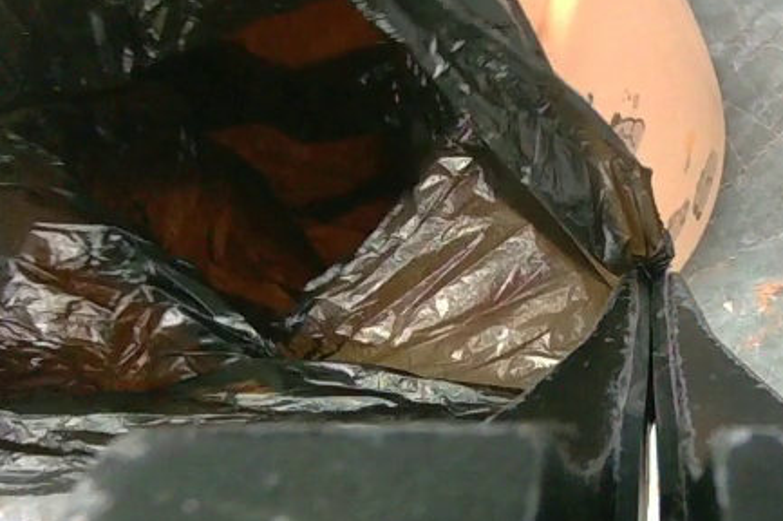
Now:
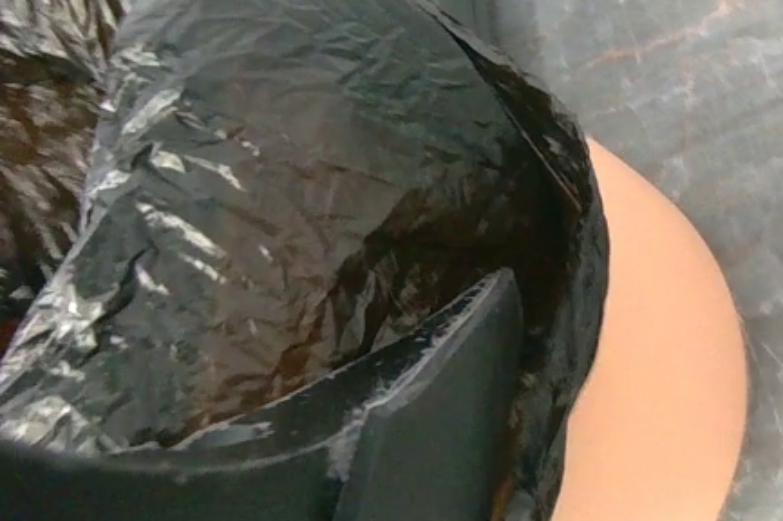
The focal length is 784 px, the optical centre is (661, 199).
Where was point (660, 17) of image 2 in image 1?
out of view
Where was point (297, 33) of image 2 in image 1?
out of view
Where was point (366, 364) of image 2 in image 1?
on the gripper
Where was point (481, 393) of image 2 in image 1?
on the gripper
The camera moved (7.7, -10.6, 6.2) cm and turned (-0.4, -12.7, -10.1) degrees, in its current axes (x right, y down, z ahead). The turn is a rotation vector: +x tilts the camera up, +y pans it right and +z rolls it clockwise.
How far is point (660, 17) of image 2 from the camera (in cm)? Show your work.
Match in image 1: out of view, so can't triangulate
Estimated depth ~ 38.8 cm
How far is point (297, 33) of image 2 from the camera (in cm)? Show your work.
Match in image 1: out of view, so can't triangulate
Estimated depth ~ 15.1 cm
